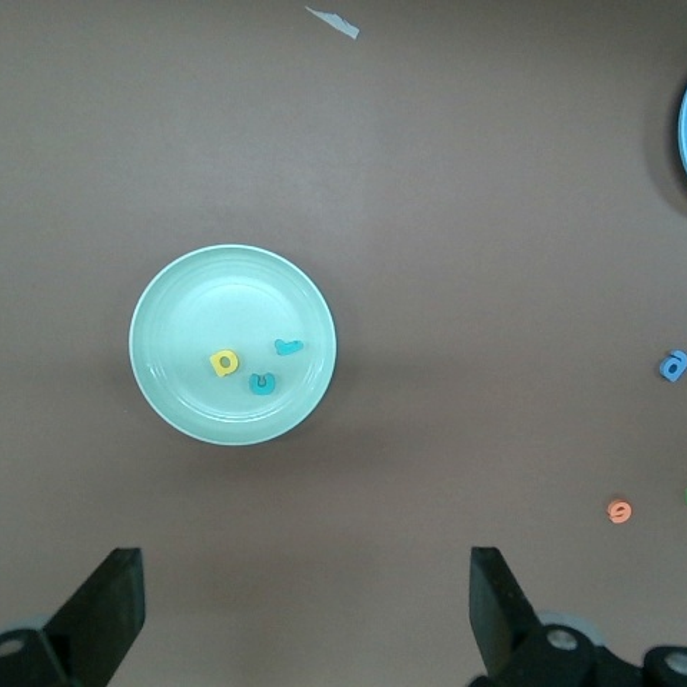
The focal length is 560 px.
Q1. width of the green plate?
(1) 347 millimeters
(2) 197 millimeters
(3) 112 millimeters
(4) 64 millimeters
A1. (2)

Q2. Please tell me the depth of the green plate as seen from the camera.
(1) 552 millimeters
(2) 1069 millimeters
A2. (1)

